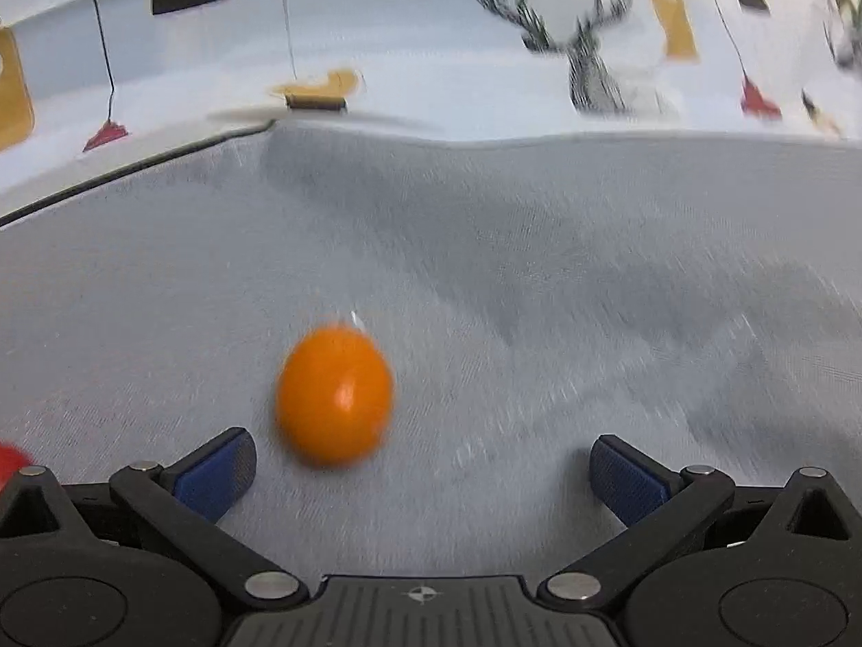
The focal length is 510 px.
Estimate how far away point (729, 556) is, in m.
0.06
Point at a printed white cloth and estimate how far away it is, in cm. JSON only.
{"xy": [395, 28], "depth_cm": 33.7}
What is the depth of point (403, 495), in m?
0.13
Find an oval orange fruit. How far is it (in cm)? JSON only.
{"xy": [334, 395], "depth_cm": 13.1}
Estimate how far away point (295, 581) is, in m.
0.06
